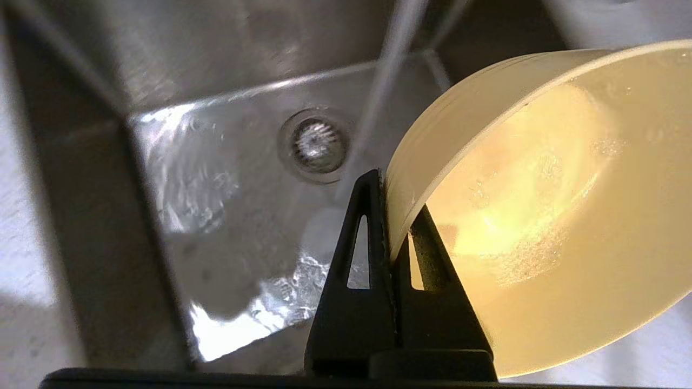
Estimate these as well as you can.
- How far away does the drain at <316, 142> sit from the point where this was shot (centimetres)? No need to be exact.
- 51 cm.
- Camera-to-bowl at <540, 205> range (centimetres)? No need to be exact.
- 16 cm.
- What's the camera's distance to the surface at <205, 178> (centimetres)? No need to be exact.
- 47 cm.
